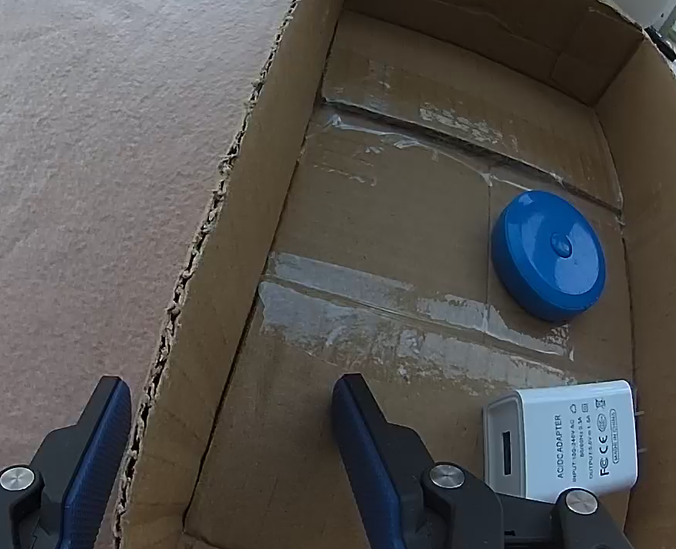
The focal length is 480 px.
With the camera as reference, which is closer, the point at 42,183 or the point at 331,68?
the point at 42,183

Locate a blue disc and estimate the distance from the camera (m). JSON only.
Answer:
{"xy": [548, 257], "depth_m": 0.159}

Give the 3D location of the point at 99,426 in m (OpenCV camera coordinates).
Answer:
(-0.047, 0.032, 0.085)

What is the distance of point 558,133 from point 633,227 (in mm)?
59

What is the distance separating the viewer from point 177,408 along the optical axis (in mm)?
79

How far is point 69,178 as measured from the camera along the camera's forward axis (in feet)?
0.476

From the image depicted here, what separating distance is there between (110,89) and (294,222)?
97 mm

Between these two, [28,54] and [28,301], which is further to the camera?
[28,54]

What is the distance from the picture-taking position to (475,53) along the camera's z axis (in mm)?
227

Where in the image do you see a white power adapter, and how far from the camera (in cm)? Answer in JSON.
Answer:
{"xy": [562, 449], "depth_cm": 11.5}

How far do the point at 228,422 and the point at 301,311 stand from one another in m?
0.039

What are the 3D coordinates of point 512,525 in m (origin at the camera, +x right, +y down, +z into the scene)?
(0.035, 0.045, 0.075)

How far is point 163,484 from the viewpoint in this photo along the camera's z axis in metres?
0.077

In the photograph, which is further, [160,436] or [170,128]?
[170,128]

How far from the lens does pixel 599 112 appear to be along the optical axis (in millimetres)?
231

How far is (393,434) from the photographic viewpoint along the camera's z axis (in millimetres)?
96

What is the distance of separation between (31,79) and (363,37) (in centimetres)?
15.4

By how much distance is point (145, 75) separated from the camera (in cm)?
17.4

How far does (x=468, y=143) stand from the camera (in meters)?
0.189

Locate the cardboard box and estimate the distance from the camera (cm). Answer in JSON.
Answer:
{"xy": [218, 214], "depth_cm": 8.3}
